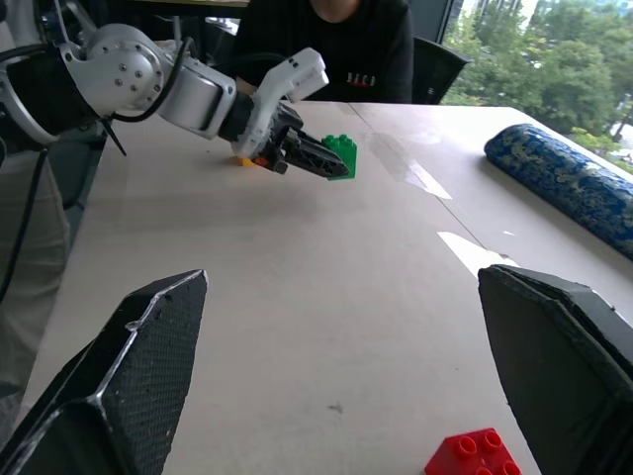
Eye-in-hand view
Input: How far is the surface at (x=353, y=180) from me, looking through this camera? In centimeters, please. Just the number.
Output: 50.4
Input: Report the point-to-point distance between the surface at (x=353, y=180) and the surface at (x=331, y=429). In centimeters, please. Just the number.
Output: 33.2
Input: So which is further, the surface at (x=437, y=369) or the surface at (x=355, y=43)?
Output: surface at (x=355, y=43)
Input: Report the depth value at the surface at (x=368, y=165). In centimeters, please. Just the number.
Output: 54.8
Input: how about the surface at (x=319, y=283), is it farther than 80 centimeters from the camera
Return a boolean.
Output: false
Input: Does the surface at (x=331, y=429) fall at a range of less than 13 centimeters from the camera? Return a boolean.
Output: false
